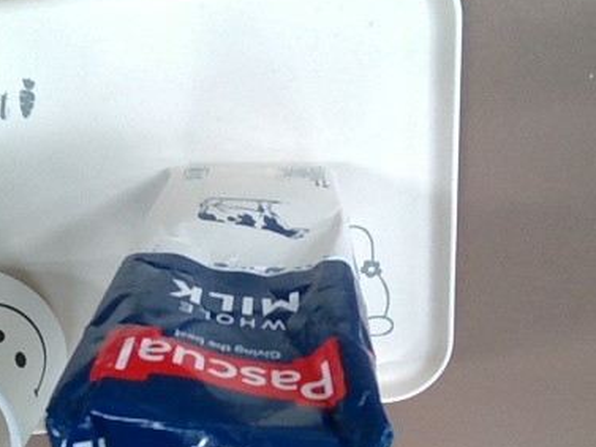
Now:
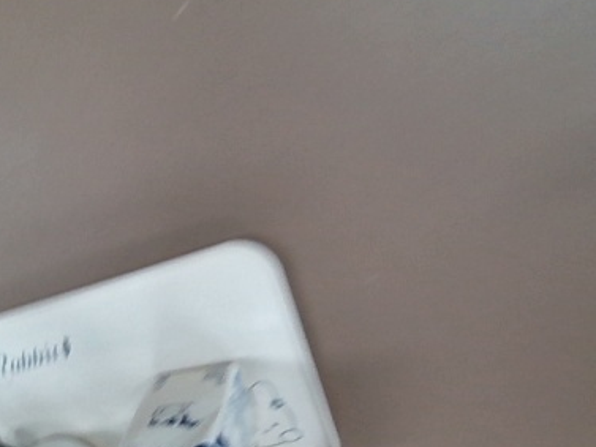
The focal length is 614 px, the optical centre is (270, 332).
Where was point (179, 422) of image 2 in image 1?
[261, 226]
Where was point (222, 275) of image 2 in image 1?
out of view
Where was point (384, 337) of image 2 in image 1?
[580, 170]
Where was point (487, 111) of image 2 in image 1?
out of view
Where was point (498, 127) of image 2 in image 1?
out of view
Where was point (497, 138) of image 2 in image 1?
out of view
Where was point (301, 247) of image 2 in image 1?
out of view
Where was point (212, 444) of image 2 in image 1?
[344, 269]
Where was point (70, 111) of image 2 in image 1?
out of view
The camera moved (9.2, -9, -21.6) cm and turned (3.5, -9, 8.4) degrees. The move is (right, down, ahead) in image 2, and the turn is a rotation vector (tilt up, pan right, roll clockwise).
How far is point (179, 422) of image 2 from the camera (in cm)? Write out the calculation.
Same point in image 1: (261, 226)
Lens distortion: small
Without the rotation = (261, 226) rotated by (-3.5, 9, -8.4) degrees = (345, 259)
Disparity in x = 345 − 179 = 166 px
Pixels from centre = 345 − 270 = 75 px
Depth = (focal length × move right − pixels from centre × move ahead) ÷ disparity = (614 × 9.2 − 75 × (-21.6)) ÷ 166 = (5648.8 − (-1620)) ÷ 166 = 7268.8 ÷ 166 = 43.8 cm
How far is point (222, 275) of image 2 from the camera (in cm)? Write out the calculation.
Same point in image 1: out of view, so can't triangulate
Estimated depth ≈ 47.6 cm
